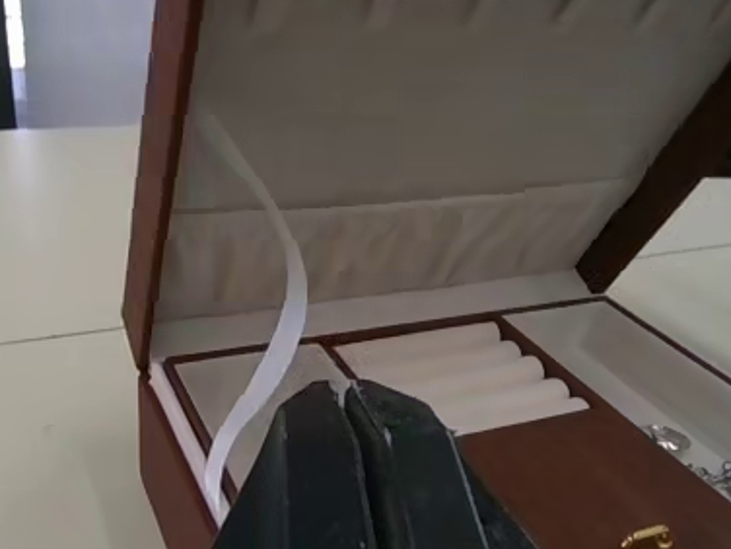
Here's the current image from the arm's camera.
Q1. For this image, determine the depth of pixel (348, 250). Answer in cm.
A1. 31.5 centimeters

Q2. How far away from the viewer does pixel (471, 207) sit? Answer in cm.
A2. 32.8 centimeters

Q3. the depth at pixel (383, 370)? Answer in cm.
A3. 30.3 centimeters

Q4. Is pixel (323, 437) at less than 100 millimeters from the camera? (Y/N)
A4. Y

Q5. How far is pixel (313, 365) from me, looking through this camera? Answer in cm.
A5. 29.9 centimeters

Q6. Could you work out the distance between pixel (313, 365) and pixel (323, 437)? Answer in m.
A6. 0.224 meters

